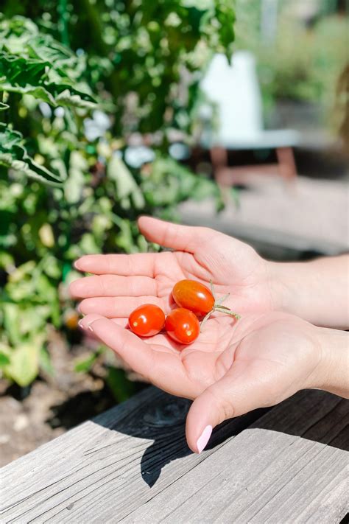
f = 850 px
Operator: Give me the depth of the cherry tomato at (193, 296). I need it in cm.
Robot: 55.5 centimetres
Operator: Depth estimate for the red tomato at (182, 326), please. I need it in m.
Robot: 0.533 metres
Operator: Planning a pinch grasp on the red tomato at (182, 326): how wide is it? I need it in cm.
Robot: 2.1 centimetres
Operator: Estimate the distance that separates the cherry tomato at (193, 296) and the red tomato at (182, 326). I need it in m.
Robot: 0.029 metres
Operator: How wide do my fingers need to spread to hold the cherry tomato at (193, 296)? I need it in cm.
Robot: 1.9 centimetres
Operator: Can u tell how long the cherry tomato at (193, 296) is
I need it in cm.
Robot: 2.9 centimetres
